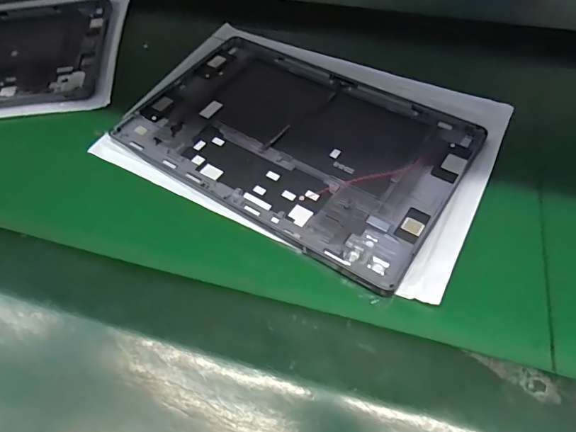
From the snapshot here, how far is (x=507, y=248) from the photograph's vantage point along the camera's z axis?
0.917 ft

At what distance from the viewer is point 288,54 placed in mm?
393

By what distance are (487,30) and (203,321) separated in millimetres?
721

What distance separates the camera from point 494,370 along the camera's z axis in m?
0.224

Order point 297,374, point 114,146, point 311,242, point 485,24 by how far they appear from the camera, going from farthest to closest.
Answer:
point 485,24
point 114,146
point 311,242
point 297,374

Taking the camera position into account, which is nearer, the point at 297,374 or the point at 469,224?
the point at 297,374

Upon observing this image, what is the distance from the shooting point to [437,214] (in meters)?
0.288

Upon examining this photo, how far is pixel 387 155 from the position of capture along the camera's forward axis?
0.326 metres

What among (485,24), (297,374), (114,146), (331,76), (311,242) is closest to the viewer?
(297,374)

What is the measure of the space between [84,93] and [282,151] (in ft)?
0.639

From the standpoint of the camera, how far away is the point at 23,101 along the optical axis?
37.1 cm

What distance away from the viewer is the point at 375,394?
219 mm

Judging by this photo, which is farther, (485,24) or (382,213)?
(485,24)

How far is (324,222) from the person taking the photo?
0.288 m

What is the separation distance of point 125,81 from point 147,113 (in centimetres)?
5.9

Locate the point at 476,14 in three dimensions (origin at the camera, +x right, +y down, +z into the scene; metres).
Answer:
(0.321, -0.344, 0.728)

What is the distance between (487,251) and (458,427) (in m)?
0.116

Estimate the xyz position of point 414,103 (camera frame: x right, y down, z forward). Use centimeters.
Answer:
(10.5, -9.3, 35.3)

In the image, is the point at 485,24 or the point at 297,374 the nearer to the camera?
the point at 297,374

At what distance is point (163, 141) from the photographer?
0.339m

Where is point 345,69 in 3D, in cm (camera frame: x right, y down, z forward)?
(5.1, -13.1, 38.1)

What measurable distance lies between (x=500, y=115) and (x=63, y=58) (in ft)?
1.279

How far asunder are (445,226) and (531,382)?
10.1cm
